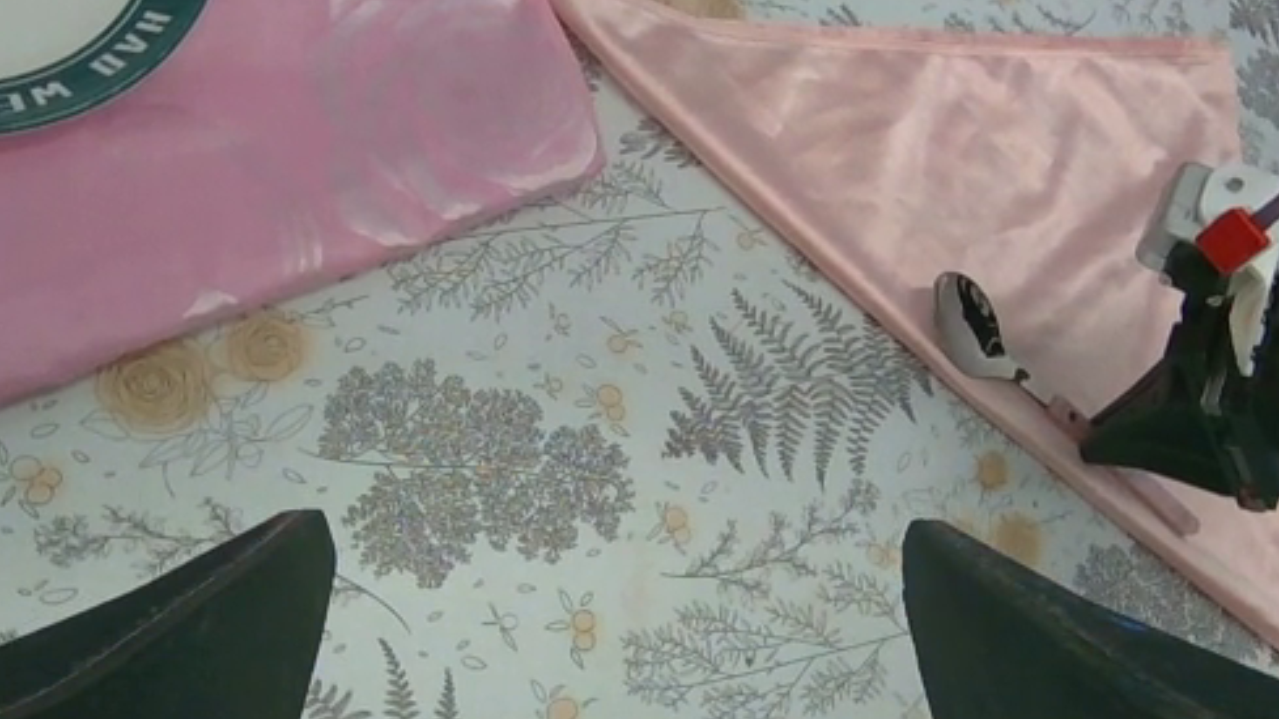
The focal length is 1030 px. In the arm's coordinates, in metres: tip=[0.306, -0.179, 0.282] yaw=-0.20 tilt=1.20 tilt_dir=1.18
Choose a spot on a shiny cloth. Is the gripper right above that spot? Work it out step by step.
Shiny cloth: at (908, 152)
Spot straight below the gripper: (315, 640)
Error right in the picture ≈ 0.279 m
Error up in the picture ≈ 0.260 m
Picture right, in the arm's axes = (cos(yaw), sin(yaw)) = (cos(-0.20), sin(-0.20)) = (0.980, -0.199)
Picture up, in the arm's axes = (-sin(yaw), cos(yaw)) = (0.199, 0.980)
Move = error right × picture right + error up × picture up = 0.279 × (0.980, -0.199) + 0.260 × (0.199, 0.980) = (0.325, 0.199) m
Goal = tip + move = (0.306, -0.179) + (0.325, 0.199) = (0.631, 0.020) m
Length of the move = √(0.325² + 0.199²) = 0.381 m
Lined up (within 0.02 m)? 0.381 ≥ 0.02, so no
